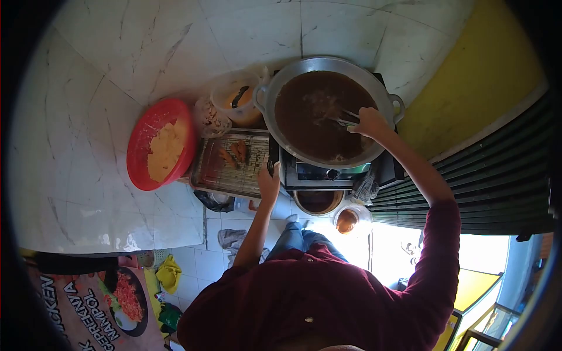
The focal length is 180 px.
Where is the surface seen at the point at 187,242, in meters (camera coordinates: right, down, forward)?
(-0.738, 0.530, 1.142)

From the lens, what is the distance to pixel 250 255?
0.414 metres

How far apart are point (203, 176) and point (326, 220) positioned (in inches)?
37.80

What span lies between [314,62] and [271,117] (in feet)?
0.913

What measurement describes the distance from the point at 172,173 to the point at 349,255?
4.322 feet

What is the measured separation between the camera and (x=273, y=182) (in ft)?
1.649

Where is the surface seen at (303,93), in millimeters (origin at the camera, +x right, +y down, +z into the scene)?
(61, -268, 578)

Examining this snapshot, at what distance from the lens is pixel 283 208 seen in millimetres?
1360

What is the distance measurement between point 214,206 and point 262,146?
0.769 metres

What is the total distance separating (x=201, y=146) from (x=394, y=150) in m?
0.757

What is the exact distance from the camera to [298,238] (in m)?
0.816

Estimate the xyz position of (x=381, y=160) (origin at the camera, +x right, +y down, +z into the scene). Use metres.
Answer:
(0.366, -0.043, 0.621)

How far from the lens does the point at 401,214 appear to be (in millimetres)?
774

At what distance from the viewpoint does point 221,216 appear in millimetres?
1423

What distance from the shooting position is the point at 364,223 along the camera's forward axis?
1283 mm

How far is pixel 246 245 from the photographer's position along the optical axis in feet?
1.417

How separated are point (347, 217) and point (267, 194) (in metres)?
1.024

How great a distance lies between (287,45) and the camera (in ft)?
1.758
